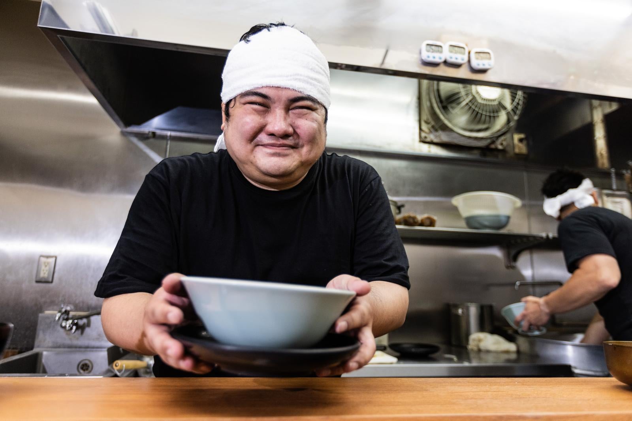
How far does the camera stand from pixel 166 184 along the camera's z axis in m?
1.08

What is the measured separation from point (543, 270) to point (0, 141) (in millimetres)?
3335

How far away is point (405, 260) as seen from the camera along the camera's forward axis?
107 centimetres

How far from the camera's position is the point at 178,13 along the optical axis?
140 centimetres

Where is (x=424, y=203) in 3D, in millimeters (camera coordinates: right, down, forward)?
(708, -46, 2820)

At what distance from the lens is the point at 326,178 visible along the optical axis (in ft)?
3.99

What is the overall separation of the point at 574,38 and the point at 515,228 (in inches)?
61.2

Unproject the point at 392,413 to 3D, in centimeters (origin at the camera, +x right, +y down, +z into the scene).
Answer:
(10, 26, 55)

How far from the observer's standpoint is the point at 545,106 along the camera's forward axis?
2.81 meters

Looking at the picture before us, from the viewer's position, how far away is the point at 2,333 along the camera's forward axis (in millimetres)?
595

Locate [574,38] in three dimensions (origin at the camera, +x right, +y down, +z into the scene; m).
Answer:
(0.97, -0.65, 1.63)

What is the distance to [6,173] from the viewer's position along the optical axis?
2273mm

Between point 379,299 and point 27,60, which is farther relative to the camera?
point 27,60

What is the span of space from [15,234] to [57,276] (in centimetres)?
31

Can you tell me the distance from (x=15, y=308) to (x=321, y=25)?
2.04m

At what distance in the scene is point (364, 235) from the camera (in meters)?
1.15

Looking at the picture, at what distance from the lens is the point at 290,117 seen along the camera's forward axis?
1011mm

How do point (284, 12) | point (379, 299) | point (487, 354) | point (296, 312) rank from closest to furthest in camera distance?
1. point (296, 312)
2. point (379, 299)
3. point (284, 12)
4. point (487, 354)

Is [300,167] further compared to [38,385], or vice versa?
[300,167]

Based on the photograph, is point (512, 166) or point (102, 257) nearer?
point (102, 257)

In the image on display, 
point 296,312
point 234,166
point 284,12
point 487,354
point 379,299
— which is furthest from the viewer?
point 487,354

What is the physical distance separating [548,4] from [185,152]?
1912 millimetres

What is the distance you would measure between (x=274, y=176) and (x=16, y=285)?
6.25 ft
